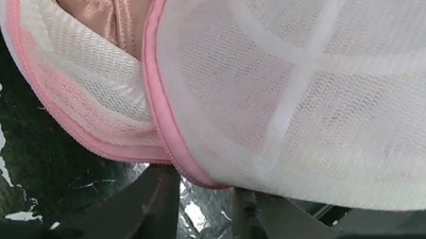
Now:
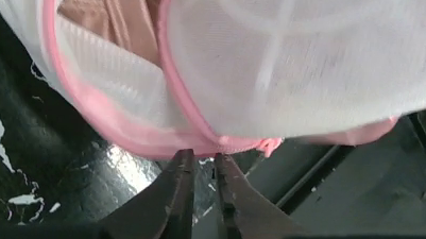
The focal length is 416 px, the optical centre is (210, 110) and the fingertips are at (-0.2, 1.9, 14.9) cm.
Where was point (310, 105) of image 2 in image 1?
[337, 166]
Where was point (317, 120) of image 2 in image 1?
[343, 187]
